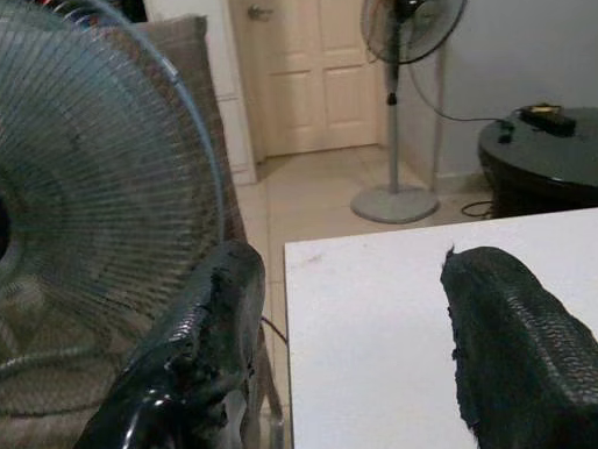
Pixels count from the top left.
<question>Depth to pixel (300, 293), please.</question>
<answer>Close to 37.5 cm.</answer>
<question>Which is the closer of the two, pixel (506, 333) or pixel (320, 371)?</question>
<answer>It looks like pixel (506, 333) is nearer.</answer>
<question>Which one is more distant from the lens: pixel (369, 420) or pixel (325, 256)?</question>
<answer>Pixel (325, 256), I'd say.</answer>
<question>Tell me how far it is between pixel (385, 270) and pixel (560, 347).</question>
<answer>Straight line: 33.1 cm.</answer>
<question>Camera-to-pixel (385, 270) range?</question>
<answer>Approximately 38.9 cm.</answer>
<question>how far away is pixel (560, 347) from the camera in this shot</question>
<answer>It's 6.1 cm away.</answer>
